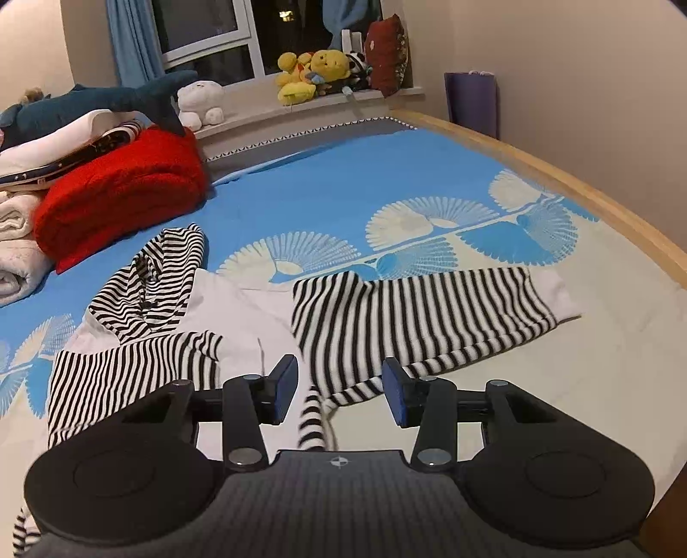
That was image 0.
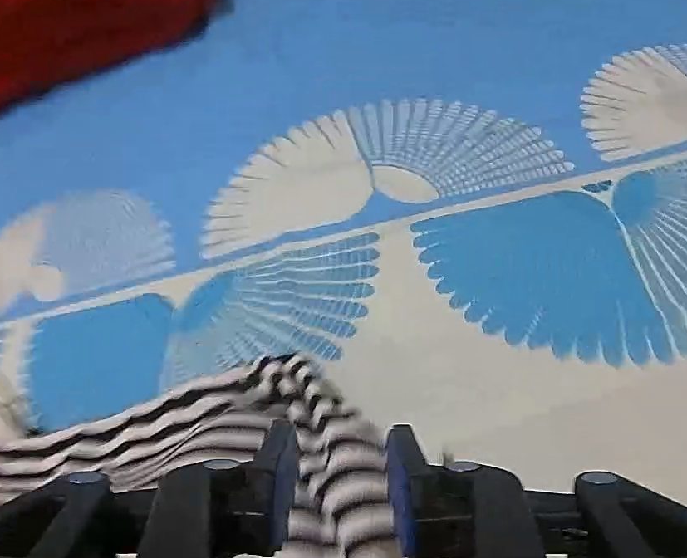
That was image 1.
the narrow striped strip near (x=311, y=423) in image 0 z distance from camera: 0.297m
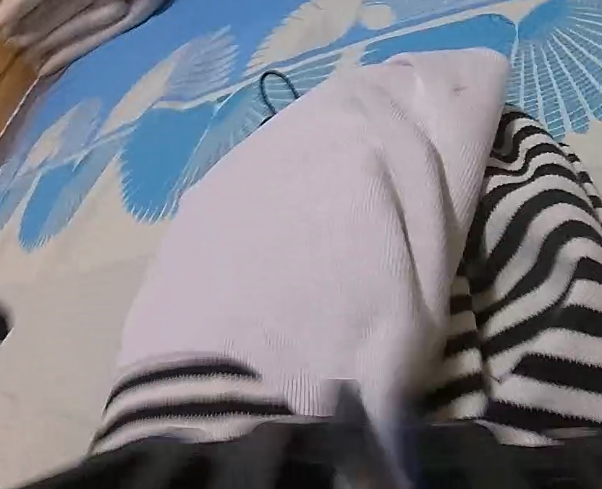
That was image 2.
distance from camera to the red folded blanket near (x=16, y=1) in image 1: 0.630m
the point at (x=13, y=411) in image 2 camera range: 0.472m
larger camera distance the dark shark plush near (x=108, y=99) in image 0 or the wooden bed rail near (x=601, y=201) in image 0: the dark shark plush
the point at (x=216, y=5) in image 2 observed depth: 0.719m
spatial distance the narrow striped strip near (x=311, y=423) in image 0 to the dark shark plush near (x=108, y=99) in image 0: 1.054m
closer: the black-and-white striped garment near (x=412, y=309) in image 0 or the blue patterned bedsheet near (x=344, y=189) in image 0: the black-and-white striped garment
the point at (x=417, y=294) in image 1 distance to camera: 0.371m
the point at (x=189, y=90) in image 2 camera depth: 0.590m
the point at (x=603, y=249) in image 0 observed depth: 0.435m
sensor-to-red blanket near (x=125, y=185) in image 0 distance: 0.662m
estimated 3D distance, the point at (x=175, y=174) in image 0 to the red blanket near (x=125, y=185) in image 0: 0.142m
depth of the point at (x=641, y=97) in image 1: 0.449m
